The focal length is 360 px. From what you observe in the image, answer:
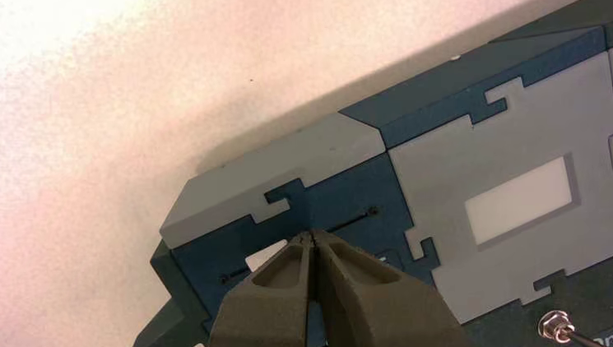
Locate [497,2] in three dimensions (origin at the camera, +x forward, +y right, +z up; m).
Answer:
(0.224, 0.116, 0.105)

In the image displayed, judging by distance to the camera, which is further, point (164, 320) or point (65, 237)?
point (65, 237)

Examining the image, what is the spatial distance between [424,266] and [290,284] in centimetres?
9.6

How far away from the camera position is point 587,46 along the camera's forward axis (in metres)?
0.149

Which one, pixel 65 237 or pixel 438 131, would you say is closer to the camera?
pixel 438 131

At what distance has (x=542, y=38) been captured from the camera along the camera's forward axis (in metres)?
0.165

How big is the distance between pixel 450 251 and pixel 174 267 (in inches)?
4.81

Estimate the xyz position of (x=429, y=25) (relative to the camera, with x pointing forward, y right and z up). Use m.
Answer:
(0.222, 0.075, 0.090)

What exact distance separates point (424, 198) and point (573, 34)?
0.090 meters

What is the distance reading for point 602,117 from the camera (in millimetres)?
158

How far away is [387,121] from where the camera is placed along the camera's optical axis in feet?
0.485

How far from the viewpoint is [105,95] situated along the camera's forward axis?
20.4 cm

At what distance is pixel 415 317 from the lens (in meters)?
0.073

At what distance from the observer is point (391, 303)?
78 millimetres

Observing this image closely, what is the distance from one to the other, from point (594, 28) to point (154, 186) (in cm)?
23.3

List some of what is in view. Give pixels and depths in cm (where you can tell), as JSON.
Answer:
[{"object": "top slider", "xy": [267, 256]}, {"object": "narrow dark track", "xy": [349, 222], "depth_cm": 15.2}]

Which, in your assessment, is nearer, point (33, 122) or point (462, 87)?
point (462, 87)

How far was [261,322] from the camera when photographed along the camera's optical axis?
2.80 inches
